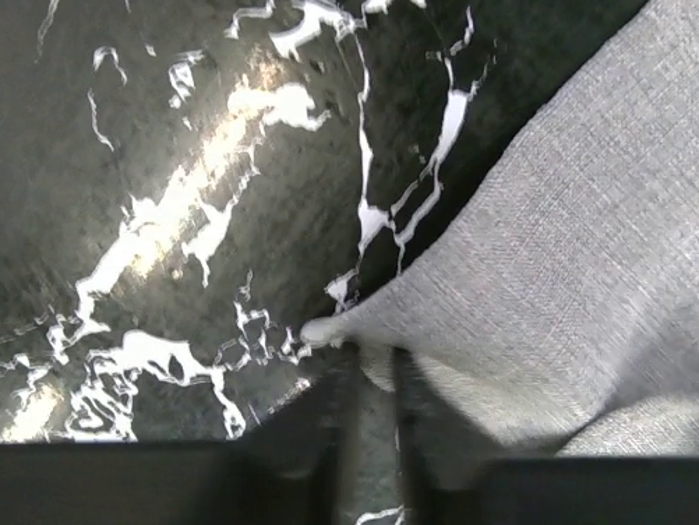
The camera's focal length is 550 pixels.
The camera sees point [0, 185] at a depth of 5.7 in.
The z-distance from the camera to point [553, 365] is 5.8 in.
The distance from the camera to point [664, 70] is 5.0 in.
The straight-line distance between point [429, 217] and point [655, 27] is 2.7 in.
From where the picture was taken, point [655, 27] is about 4.9 in away.
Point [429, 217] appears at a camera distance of 5.5 in.
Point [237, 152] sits 5.5 in from the camera.
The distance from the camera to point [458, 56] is 5.1 in.
